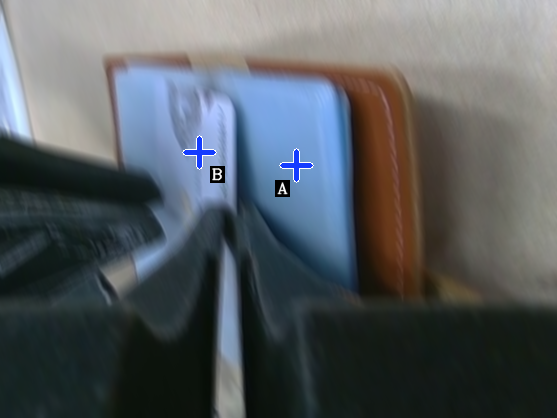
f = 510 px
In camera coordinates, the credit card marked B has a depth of 0.154 m.
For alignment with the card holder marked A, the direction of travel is right.
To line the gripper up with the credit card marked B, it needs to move 0.009 m left.
